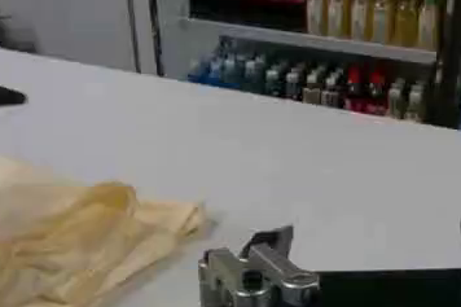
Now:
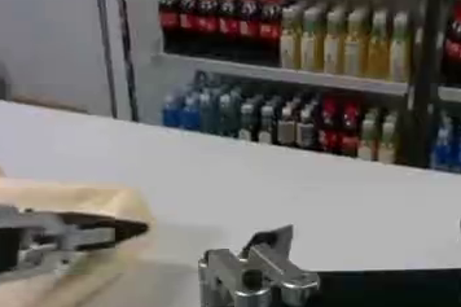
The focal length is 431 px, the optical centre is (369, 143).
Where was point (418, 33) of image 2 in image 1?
[449, 1]
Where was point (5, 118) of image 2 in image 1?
[41, 72]
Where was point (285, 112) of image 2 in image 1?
[310, 79]
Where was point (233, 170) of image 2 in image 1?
[268, 126]
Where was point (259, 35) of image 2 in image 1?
[285, 0]
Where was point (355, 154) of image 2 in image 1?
hidden
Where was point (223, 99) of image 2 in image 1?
[248, 65]
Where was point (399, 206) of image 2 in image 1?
[439, 166]
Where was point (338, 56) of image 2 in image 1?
[366, 23]
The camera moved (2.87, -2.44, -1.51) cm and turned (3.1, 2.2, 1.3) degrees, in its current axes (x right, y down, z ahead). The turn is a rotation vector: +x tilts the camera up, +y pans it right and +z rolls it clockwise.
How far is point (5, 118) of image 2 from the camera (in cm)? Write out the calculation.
Same point in image 1: (41, 72)
Lens distortion: too large to triangulate
Estimated depth: about 69.6 cm
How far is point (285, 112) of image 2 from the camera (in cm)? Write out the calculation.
Same point in image 1: (310, 79)
Lens distortion: small
With the camera's turn undone = (310, 79) rotated by (-3.1, -2.2, -1.3) degrees = (292, 104)
Shift in y = 104 - 112 = -8 px, too small to triangulate
Estimated depth: about 147.3 cm
